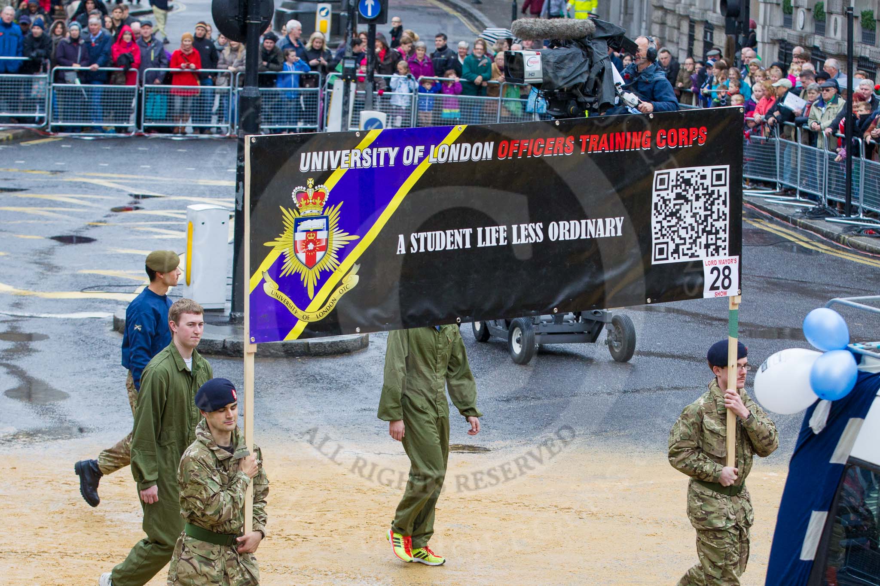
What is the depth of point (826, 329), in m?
9.883
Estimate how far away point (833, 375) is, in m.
9.172
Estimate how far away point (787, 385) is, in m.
10.141
